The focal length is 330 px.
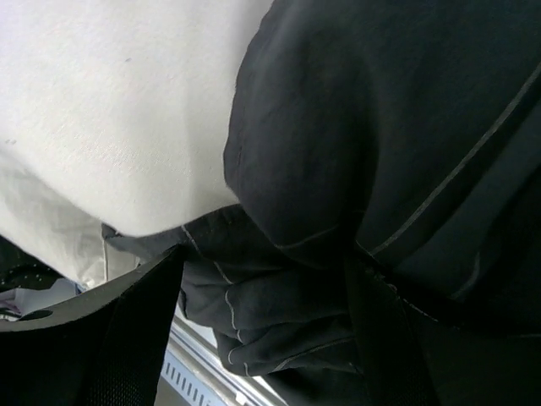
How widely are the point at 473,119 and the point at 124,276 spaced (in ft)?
0.356

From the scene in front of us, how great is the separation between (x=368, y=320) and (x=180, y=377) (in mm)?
395

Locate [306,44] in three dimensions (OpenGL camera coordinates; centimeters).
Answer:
(1.0, 4.4, -9.0)

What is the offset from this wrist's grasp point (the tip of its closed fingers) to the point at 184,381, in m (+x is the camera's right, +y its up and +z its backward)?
(-0.106, -0.204, -0.269)

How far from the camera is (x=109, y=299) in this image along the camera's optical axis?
86 millimetres

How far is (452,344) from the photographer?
0.063 meters

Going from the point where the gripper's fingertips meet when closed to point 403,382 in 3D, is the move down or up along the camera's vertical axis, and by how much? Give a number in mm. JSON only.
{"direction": "down", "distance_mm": 26}

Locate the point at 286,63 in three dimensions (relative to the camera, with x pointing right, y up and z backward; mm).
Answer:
(5, 40, -93)

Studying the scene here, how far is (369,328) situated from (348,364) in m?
0.032

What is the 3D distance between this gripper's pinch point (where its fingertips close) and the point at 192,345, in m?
0.317

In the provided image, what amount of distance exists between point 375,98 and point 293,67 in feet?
0.080

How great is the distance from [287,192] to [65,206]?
30.4 cm

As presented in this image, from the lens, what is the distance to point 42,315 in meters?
0.074

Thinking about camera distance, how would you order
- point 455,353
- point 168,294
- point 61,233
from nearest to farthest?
1. point 455,353
2. point 168,294
3. point 61,233

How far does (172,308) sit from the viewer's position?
131 mm

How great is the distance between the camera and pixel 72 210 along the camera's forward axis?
32.8cm

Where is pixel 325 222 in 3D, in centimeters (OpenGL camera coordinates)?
(1.8, -0.5, -10.8)

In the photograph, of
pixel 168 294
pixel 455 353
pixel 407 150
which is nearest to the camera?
pixel 455 353

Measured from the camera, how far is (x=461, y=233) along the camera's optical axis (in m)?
0.085

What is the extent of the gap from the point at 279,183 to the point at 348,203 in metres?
0.023

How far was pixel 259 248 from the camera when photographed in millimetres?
131

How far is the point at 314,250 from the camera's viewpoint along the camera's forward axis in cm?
11.4

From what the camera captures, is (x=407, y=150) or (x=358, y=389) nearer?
(x=407, y=150)

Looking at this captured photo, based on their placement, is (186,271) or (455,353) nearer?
(455,353)

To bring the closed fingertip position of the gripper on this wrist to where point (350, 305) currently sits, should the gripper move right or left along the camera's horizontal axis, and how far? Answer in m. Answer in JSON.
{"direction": "right", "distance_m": 0.032}

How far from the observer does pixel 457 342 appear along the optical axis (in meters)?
0.062
